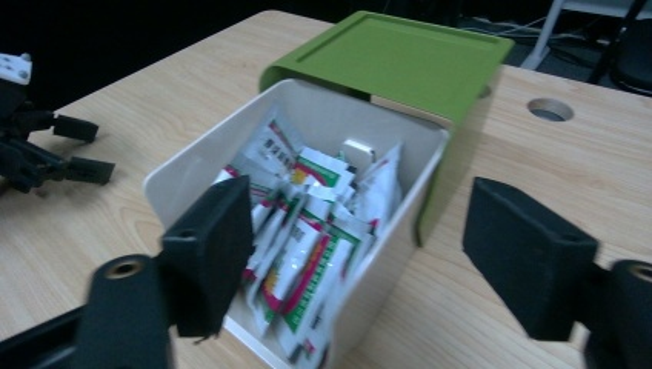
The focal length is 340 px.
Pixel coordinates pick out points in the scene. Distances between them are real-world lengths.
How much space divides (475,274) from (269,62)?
1.396 feet

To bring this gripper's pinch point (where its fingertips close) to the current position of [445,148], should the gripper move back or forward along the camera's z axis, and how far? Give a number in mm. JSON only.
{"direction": "forward", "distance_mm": 70}

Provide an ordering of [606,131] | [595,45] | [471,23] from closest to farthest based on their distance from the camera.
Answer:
[606,131] → [595,45] → [471,23]

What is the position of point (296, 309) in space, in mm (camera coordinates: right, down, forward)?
(-16, 70, 185)

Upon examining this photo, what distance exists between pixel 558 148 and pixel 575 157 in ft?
0.059

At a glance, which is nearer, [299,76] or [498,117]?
[299,76]

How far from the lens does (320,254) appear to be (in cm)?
18.7

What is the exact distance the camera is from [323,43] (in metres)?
0.268

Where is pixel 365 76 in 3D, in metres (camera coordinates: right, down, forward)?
(0.028, -0.075, 0.233)

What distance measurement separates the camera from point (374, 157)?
0.251 m

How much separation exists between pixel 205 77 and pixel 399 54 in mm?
349

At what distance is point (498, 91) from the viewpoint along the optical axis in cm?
43.0

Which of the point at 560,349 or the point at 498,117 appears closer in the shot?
the point at 560,349

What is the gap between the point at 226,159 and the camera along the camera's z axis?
23.5 cm

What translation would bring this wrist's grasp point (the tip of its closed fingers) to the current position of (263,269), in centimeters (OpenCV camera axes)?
(-4.6, 4.5, 9.0)

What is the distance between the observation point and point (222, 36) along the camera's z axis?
2.006ft

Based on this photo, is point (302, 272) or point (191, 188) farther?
point (191, 188)

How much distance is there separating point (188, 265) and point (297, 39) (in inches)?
22.82

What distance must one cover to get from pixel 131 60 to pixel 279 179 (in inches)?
28.06

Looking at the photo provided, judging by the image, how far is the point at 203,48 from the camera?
0.577m

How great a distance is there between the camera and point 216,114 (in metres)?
0.432

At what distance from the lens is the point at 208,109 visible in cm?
44.1

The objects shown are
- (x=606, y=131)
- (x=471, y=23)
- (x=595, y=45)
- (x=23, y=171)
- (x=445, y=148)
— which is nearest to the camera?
(x=445, y=148)

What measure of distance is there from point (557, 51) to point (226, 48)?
1.816m

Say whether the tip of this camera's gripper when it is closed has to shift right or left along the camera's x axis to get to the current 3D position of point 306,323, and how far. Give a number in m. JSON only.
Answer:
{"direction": "left", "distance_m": 0.019}

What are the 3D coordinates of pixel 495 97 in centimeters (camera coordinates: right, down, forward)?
(21.6, -11.0, 42.1)

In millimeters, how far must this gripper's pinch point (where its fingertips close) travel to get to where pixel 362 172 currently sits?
149
